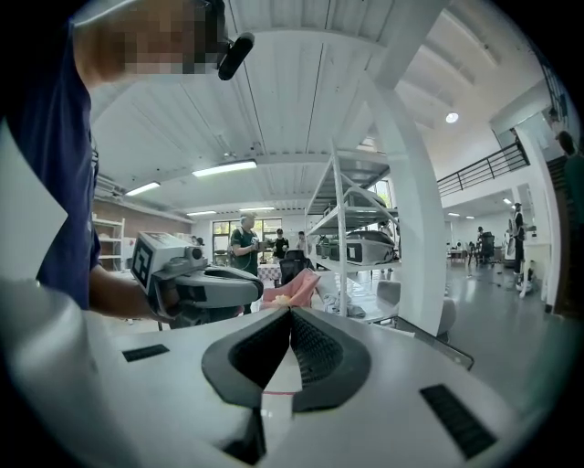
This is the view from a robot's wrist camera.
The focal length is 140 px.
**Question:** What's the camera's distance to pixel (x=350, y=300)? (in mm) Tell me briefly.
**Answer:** In this image, the depth of pixel (x=350, y=300) is roughly 1286 millimeters.

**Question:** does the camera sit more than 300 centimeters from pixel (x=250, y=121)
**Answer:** no

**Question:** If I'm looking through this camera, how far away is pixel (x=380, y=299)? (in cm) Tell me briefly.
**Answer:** Along the camera's viewing axis, pixel (x=380, y=299) is 120.3 centimeters out.

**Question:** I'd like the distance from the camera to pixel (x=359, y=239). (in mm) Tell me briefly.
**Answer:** In camera coordinates, pixel (x=359, y=239) has a depth of 949 millimeters.

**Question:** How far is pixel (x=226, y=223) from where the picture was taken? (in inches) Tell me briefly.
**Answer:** The estimated depth of pixel (x=226, y=223) from the camera is 188.0 inches.

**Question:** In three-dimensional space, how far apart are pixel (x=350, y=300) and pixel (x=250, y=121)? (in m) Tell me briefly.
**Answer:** From pixel (x=350, y=300) to pixel (x=250, y=121) it is 2.561 meters.

